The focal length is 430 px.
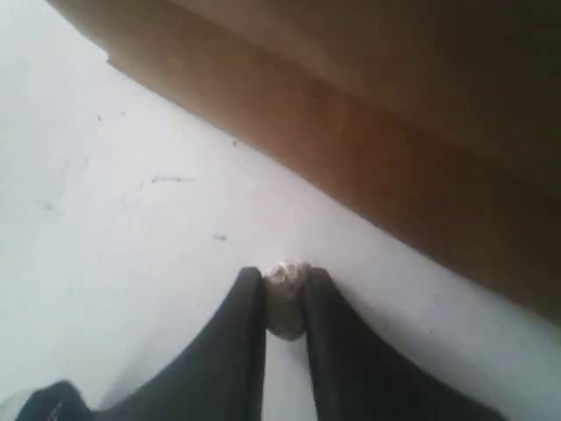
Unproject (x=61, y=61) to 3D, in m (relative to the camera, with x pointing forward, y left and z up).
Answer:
(0.139, 0.070, 0.042)

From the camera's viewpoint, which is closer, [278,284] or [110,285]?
[278,284]

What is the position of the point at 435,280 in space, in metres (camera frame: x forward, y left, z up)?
(0.126, -0.045, -0.026)

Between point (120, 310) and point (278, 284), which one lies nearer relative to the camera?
point (278, 284)

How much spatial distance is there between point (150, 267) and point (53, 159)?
47 mm

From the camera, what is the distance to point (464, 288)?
0.412 feet

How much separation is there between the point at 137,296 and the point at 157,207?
2.8 cm

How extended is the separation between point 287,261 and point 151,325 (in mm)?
46

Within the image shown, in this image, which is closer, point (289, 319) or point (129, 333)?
point (289, 319)

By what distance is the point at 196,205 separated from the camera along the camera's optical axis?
133 mm

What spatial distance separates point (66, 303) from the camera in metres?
0.134

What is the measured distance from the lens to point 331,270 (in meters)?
0.128

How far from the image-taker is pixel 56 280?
135mm

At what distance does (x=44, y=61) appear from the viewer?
140 mm

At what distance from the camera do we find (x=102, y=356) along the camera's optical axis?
132 millimetres

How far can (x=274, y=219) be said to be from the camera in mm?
131

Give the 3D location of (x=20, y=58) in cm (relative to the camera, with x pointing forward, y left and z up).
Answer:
(14.1, 8.4, 4.3)

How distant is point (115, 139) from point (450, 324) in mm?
115

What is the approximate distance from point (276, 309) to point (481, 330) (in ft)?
0.199

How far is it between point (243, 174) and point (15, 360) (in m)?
0.091

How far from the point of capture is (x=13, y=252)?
137 mm
